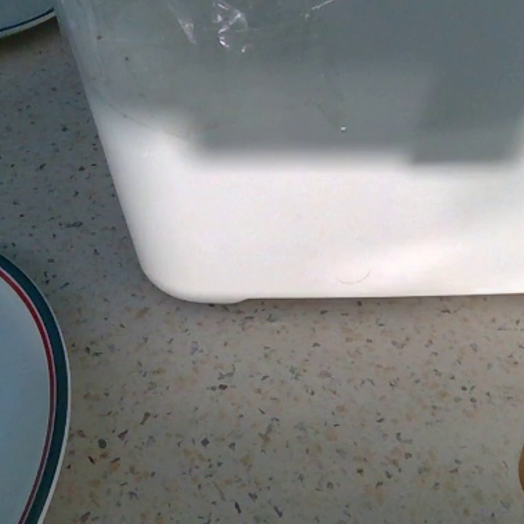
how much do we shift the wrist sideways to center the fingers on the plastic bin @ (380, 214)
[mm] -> It comes to 40 mm right.
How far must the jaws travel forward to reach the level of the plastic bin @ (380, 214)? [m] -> Still 0.086 m.
